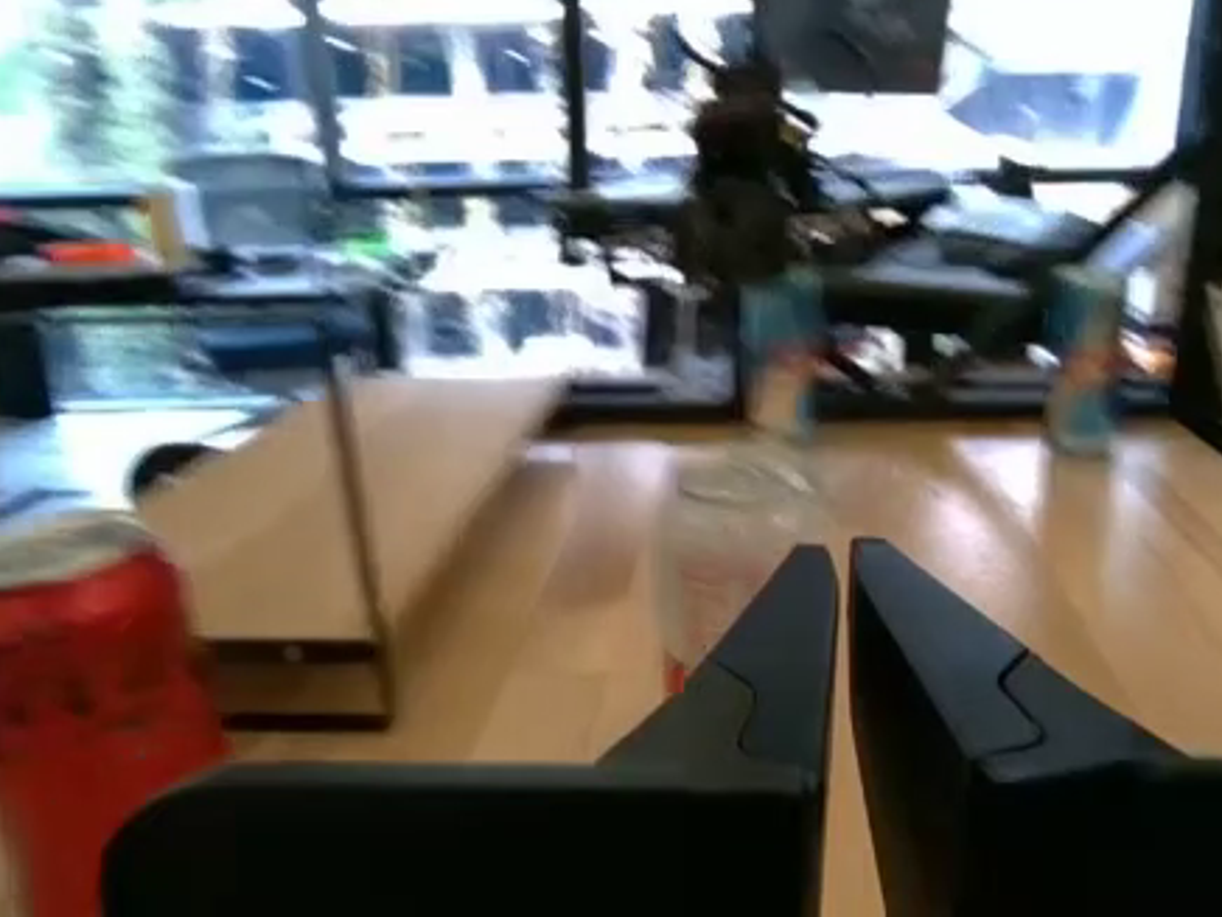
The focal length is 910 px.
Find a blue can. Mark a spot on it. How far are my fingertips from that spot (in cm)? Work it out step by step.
Where the fingertips would meet: at (820, 580), depth ~ 11.0 cm
Blue can: at (1086, 309), depth ~ 63.5 cm
Forward = object depth - fingertip depth = 63.5 - 11.0 = 52.5 cm
Right of the fingertips ~ 23.5 cm
Down from the fingertips ~ -9.7 cm
Distance = sqrt(forward**2 + right**2 + down**2) = sqrt(52.5**2 + 23.5**2 + (-9.7)**2) = 58.3 cm
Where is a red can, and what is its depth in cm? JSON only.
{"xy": [65, 663], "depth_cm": 26.0}
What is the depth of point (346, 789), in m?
0.03
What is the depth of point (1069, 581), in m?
0.50
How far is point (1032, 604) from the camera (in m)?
0.48
